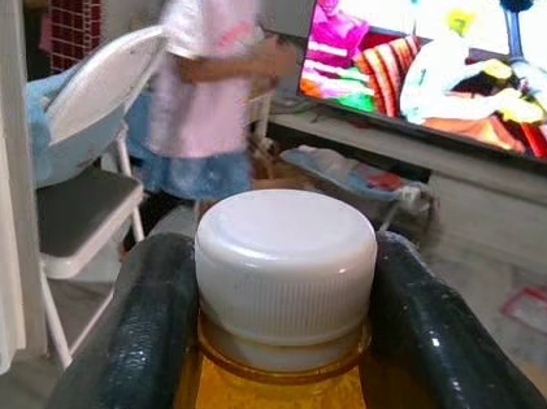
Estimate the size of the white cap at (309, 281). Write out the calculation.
Real size ≈ 2.6 cm
Endpoints: (199, 281), (372, 281)
Size in pixels = 372 − 199 = 173 px
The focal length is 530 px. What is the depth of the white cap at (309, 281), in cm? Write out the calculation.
Distance = focal length × real size / size in pixels = 530 × 2.6 / 173 = 8.0 cm
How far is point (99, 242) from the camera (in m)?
0.982
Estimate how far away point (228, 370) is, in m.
0.079
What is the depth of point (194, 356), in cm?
7.4
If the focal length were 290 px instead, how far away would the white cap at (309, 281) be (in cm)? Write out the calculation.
Distance = focal length × real size / size in pixels = 290 × 2.6 / 173 = 4.4 cm
